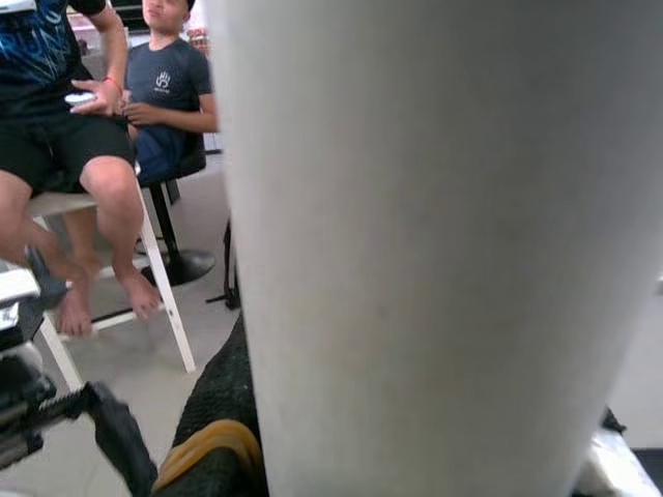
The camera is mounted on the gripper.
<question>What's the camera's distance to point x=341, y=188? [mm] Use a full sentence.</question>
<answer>The depth of point x=341, y=188 is 46 mm.</answer>
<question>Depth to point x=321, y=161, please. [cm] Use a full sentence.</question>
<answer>In camera coordinates, point x=321, y=161 has a depth of 4.6 cm.</answer>
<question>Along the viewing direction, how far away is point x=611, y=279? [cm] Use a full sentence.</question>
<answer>The z-distance from the camera to point x=611, y=279 is 4.9 cm.</answer>
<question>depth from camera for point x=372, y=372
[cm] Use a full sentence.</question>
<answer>The camera is separated from point x=372, y=372 by 5.4 cm.</answer>
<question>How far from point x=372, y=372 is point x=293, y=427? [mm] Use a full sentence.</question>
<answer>A string stretched from point x=293, y=427 to point x=372, y=372 would measure 18 mm.</answer>
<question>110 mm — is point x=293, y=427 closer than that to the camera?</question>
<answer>yes</answer>
